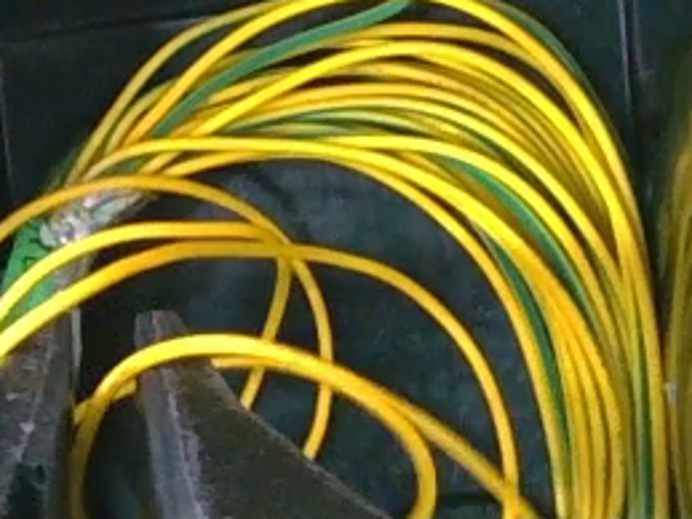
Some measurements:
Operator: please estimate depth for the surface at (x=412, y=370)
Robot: 18.4 cm
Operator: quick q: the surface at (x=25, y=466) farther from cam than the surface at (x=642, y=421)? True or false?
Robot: false
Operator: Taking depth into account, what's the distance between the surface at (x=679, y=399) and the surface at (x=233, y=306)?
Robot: 6.5 cm
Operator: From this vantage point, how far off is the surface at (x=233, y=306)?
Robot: 18.4 cm
